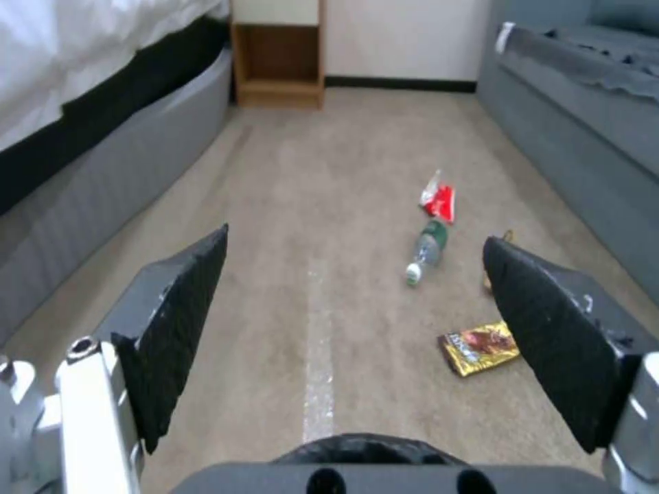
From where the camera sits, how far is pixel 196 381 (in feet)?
1.861

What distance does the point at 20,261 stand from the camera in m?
0.617

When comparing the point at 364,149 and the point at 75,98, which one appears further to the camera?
the point at 364,149

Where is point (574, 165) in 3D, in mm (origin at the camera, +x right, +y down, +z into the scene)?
(712, -176, 962)

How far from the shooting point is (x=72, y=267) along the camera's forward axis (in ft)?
2.407

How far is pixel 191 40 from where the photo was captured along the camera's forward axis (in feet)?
3.799

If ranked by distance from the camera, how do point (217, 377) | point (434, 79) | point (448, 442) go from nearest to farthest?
point (448, 442) → point (217, 377) → point (434, 79)

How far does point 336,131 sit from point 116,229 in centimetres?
84.4

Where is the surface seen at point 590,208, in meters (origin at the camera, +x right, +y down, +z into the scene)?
(0.709, -0.077, 0.899)

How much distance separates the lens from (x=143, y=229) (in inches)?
34.06

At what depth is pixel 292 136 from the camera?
1327 mm

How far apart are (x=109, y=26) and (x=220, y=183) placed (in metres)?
0.420

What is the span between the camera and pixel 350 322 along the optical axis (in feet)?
2.192

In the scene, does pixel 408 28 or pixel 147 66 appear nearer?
pixel 147 66

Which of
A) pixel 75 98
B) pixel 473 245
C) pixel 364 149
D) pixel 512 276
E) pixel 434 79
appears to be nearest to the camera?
pixel 512 276

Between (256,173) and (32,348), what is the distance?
0.662m

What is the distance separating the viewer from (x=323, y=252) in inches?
32.28

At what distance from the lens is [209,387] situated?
1.837 feet

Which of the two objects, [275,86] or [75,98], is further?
[275,86]

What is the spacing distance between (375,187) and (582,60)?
25.28 inches

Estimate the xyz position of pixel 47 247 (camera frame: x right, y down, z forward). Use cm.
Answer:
(-57.5, 0.2, 66.8)

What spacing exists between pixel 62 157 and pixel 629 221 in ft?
4.089

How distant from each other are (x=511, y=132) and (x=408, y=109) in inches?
17.80
